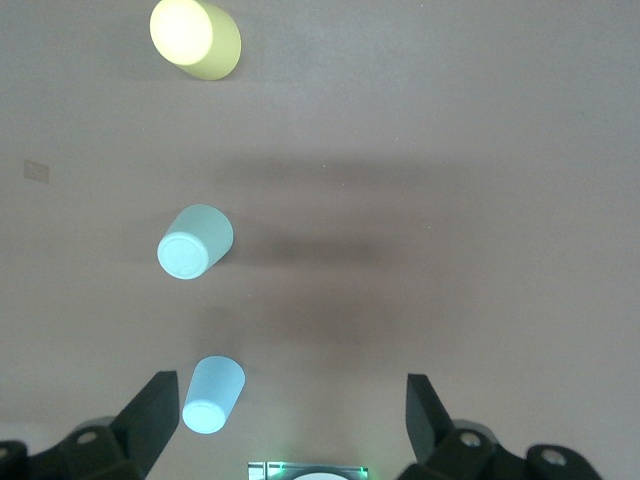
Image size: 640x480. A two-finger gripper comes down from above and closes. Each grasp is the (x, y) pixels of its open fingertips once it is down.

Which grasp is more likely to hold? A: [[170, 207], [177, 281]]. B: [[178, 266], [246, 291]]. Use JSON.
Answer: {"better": "A", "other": "finger_hits_object"}

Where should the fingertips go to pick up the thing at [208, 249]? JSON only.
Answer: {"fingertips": [[156, 235], [228, 260]]}

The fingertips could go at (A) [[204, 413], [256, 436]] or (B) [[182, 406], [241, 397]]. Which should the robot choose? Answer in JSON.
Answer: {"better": "B", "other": "finger_hits_object"}

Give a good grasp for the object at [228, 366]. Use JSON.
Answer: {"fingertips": [[181, 389], [240, 408]]}

